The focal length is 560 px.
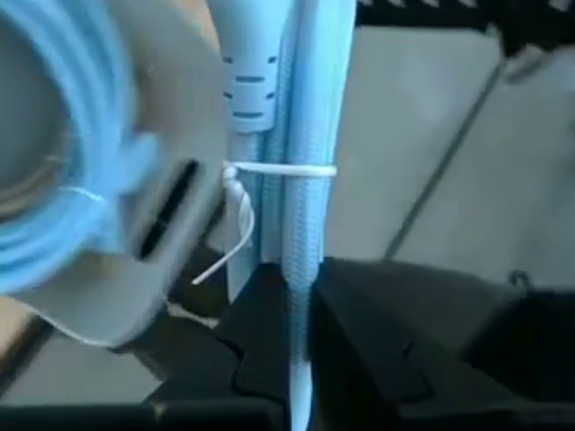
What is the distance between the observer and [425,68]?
228.5 centimetres

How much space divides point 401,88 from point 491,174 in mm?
1096

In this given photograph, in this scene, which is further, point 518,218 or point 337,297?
point 518,218

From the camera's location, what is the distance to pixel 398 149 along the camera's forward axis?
2.26 m

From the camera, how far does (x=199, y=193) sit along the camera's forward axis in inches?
10.72

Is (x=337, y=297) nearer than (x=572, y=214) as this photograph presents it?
Yes

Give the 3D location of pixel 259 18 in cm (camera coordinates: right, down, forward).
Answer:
(-0.5, -3.3, 9.1)

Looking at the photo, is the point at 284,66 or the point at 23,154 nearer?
the point at 284,66

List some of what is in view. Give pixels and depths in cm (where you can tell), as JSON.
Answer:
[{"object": "coiled light-blue cable", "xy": [275, 137]}, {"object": "tray", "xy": [101, 293], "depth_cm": 26.0}, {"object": "white tie", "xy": [289, 169]}]

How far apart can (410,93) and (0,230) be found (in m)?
2.17

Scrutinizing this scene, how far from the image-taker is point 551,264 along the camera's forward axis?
4051 millimetres

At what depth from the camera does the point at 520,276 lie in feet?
12.18

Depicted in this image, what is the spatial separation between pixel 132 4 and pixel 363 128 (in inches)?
72.27

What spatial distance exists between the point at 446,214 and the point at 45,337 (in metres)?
2.56

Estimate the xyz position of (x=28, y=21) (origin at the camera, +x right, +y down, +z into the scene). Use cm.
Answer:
(-9.6, -7.2, 19.6)

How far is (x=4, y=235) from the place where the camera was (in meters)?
0.21

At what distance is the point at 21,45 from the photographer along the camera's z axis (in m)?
0.26

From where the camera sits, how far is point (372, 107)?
6.737 ft
